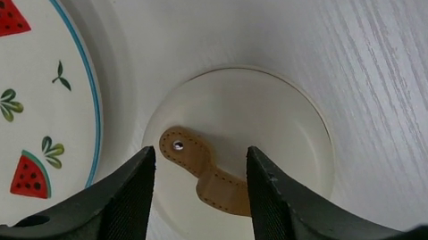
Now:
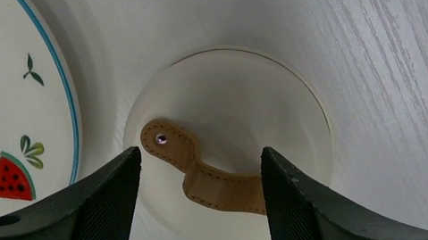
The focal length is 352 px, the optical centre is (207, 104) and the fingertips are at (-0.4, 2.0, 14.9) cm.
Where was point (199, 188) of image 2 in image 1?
[211, 191]
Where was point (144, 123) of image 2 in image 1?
[163, 130]
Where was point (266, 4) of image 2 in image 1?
[279, 30]
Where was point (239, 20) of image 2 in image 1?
[254, 43]
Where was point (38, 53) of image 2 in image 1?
[69, 60]
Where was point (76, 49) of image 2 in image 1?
[104, 59]
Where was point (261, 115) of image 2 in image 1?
[270, 129]
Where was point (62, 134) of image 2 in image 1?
[83, 137]
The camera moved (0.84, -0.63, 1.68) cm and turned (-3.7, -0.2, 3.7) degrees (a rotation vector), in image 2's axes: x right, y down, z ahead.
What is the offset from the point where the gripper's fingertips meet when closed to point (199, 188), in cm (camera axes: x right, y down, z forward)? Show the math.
Same point in image 1: (211, 191)
Lens distortion: small
With the camera's turn undone = (211, 191) rotated by (3.7, 0.2, -3.7) degrees = (217, 167)
Shift in y = 167 - 188 = -21 px
Pixels from centre = 167 - 104 = 63 px
Depth = (focal length · move down - pixels from centre · move ahead) / shift = (352 · (-0.63) - 63 · 1.68) / (-21) = (-221.76 - 105.84) / (-21) = -327.6 / (-21) = 15.6 cm
Right of the camera = (x - centre x) · depth / focal length = (199 - 207) · 15.6 / 352 = -0.4 cm
Down from the camera = (y - centre y) · depth / focal length = (188 - 104) · 15.6 / 352 = 3.7 cm
Offset = (right, down, depth) - fingertips = (-0.4, 3.7, 15.6) - (-0.4, 2.0, 14.9) = (0.0, 1.7, 0.7) cm
Between the fingers? maybe
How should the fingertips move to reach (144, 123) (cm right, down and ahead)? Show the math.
Same point in image 1: (163, 130)
Lens distortion: small
With the camera's turn undone = (163, 130) rotated by (3.7, 0.2, -3.7) degrees = (165, 110)
Shift in x = 165 - 144 = 21 px
Pixels from centre = 165 - 207 = -42 px
Depth = (focal length · move right - pixels from centre · move ahead) / shift = (352 · 0.84 - (-42) · 1.68) / 21 = (295.68 - (-70.56)) / 21 = 366.24 / 21 = 17.4 cm
Right of the camera = (x - centre x) · depth / focal length = (144 - 207) · 17.4 / 352 = -3.1 cm
Down from the camera = (y - centre y) · depth / focal length = (123 - 104) · 17.4 / 352 = 0.9 cm
Offset = (right, down, depth) - fingertips = (-3.1, 0.9, 17.4) - (-0.4, 2.0, 14.9) = (-2.7, -1.1, 2.5) cm
Between the fingers? no
